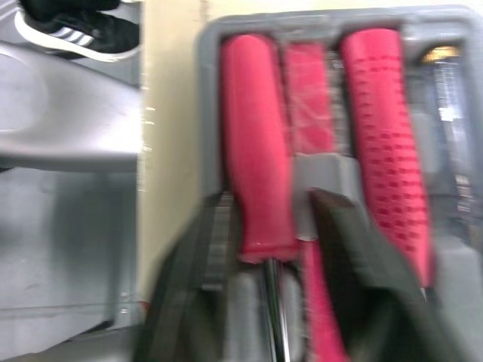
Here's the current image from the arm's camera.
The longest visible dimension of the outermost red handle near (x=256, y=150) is 0.081 m.
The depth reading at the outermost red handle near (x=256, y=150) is 0.100 m.
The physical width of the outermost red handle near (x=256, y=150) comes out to 0.024 m.
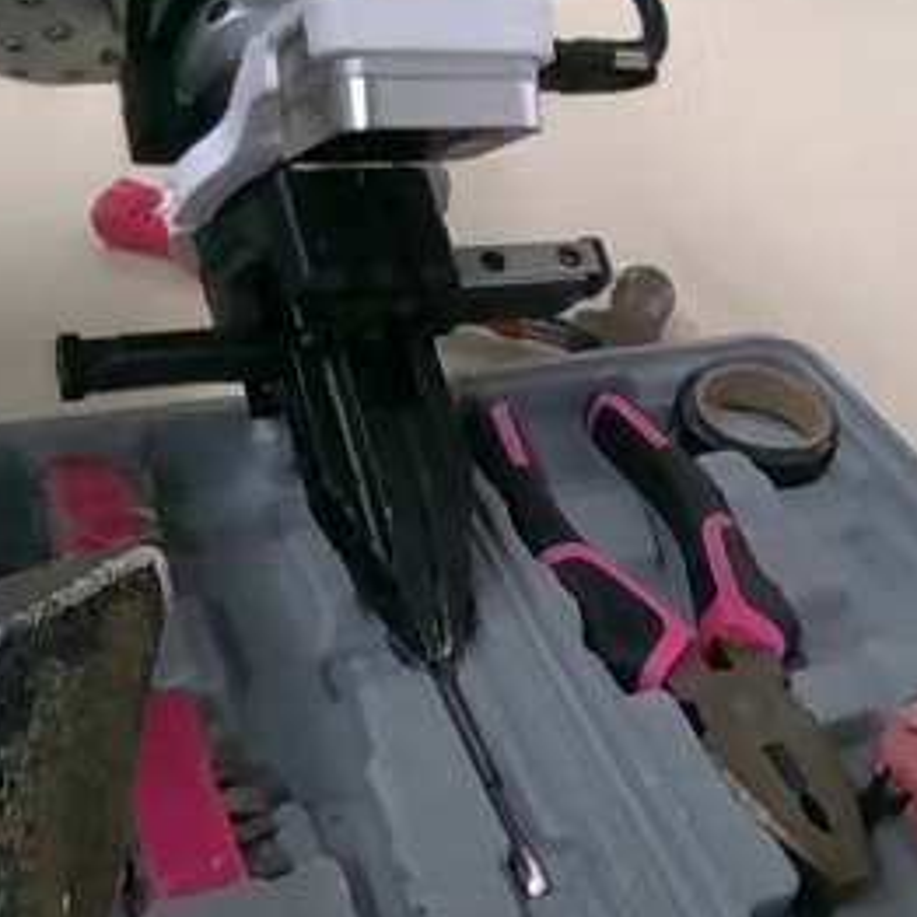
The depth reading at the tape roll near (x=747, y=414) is 0.353 m.
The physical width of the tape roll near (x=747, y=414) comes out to 0.041 m.
